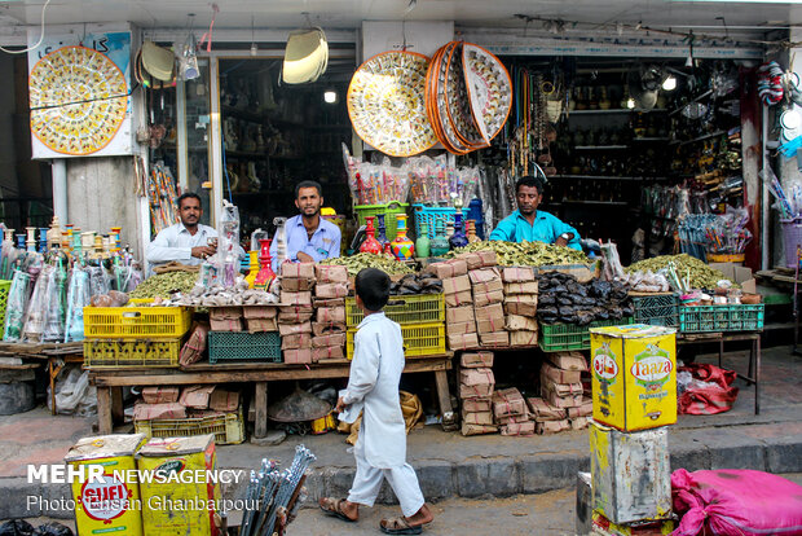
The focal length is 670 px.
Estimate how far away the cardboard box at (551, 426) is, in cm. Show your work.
Opposite edges: (536, 428), (570, 425)
Actual span ≈ 25.2 cm
Span in pixels = √((570 − 536)² + (428 − 425)²) = 34 px
Depth = focal length × actual span ÷ span in pixels = 670 × 25.2 ÷ 34 = 496.6 cm
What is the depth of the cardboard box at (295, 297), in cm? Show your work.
Opposite edges: (279, 298), (311, 298)
Actual span ≈ 22.8 cm
Span in pixels = 311 − 279 = 32 px
Depth = focal length × actual span ÷ span in pixels = 670 × 22.8 ÷ 32 = 477.4 cm
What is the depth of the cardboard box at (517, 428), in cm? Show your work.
Opposite edges: (500, 431), (535, 427)
Actual span ≈ 25.9 cm
Span in pixels = √((535 − 500)² + (431 − 427)²) = 35 px
Depth = focal length × actual span ÷ span in pixels = 670 × 25.9 ÷ 35 = 495.8 cm
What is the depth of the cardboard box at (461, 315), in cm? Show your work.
Opposite edges: (445, 316), (474, 312)
Actual span ≈ 20.7 cm
Span in pixels = √((474 − 445)² + (316 − 312)²) = 29 px
Depth = focal length × actual span ÷ span in pixels = 670 × 20.7 ÷ 29 = 478.2 cm
